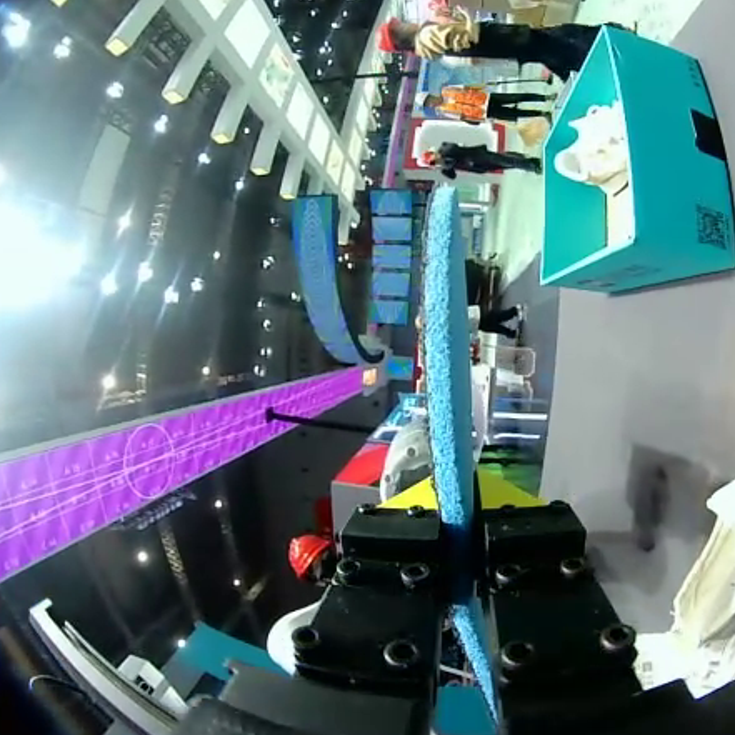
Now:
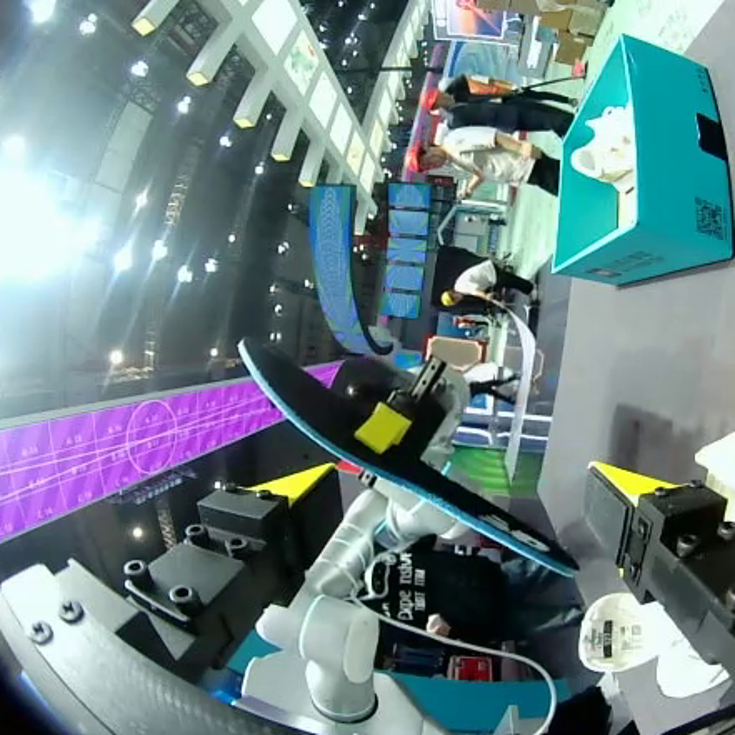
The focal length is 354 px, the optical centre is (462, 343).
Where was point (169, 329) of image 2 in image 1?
[159, 350]
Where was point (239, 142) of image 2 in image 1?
[217, 158]
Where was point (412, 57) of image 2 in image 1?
[387, 63]
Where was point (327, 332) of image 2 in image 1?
[317, 344]
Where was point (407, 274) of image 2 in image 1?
[393, 280]
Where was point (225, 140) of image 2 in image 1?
[204, 157]
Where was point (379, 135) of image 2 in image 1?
[357, 143]
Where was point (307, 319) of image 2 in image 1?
[296, 332]
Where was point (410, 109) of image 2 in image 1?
[388, 115]
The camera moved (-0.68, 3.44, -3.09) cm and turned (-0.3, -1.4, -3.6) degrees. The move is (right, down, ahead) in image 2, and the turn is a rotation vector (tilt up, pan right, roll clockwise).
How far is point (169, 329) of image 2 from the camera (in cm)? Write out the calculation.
Match in image 1: (159, 350)
Lens distortion: too large to triangulate
Depth ≈ 426.1 cm
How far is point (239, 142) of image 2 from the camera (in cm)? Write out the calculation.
Match in image 1: (217, 158)
Lens distortion: too large to triangulate
Depth ≈ 449.4 cm
